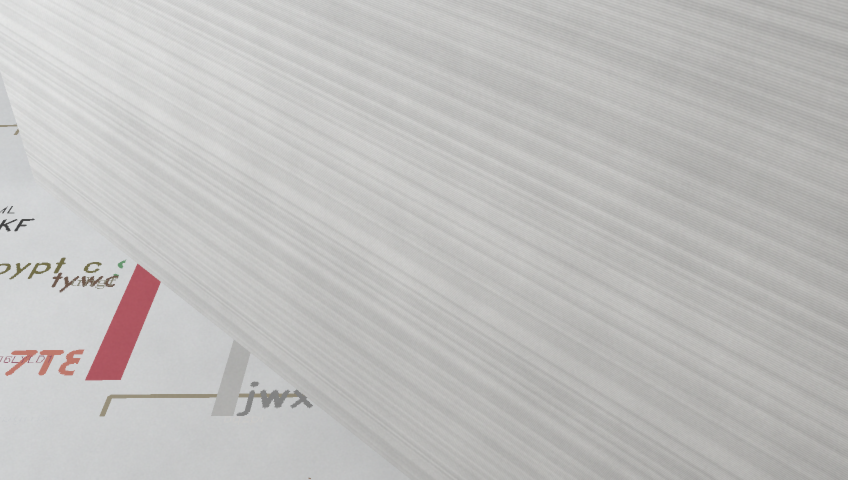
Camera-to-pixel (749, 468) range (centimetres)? 19.7
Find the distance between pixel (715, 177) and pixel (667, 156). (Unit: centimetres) 0.9
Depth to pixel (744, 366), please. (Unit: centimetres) 18.6
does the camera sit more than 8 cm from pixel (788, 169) yep
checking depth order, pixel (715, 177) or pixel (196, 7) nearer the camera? pixel (715, 177)
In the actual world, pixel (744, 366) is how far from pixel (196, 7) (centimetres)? 16.9
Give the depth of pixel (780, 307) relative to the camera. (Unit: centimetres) 17.4
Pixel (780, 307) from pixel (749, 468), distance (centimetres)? 3.8
